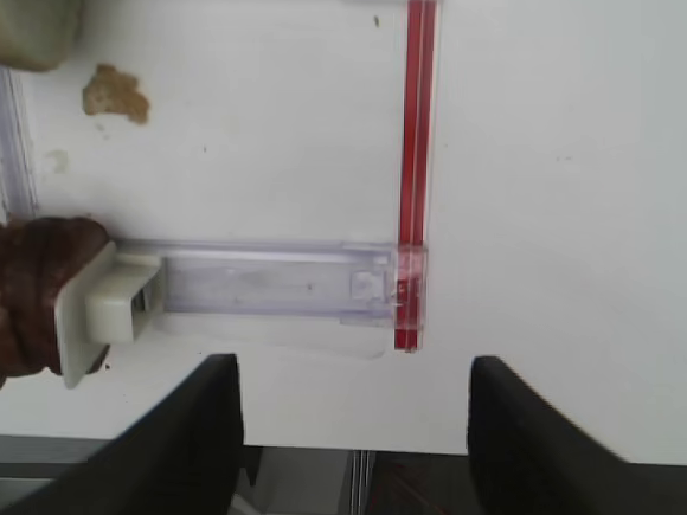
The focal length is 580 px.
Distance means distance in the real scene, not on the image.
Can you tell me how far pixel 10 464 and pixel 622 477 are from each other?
30.8 centimetres

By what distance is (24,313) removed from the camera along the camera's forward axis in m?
0.201

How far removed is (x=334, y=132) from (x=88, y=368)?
0.128 m

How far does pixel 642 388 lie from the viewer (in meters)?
0.260

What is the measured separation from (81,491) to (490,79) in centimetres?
19.4

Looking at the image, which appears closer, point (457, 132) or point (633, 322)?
point (457, 132)

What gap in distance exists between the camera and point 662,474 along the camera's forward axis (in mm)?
275

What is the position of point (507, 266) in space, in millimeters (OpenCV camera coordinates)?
(69, 4, 244)

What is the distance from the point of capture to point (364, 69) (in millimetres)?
218

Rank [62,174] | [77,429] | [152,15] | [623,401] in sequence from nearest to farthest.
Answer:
[152,15], [62,174], [623,401], [77,429]

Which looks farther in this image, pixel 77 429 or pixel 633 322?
pixel 77 429

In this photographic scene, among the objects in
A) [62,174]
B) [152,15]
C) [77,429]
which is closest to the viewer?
[152,15]

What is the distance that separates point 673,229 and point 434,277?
0.321 feet

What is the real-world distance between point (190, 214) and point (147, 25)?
74 millimetres

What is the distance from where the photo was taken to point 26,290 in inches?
7.86

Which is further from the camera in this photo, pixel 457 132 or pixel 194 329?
pixel 194 329

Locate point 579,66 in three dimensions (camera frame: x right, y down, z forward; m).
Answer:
(0.088, -0.071, 0.213)

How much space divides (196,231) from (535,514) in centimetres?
19.3

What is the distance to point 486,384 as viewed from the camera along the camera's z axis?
0.104 meters

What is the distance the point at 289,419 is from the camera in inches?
10.92

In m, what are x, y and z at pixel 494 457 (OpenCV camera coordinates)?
(0.026, 0.034, 0.101)

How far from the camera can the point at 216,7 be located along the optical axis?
21.4cm

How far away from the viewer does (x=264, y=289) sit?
25.4cm
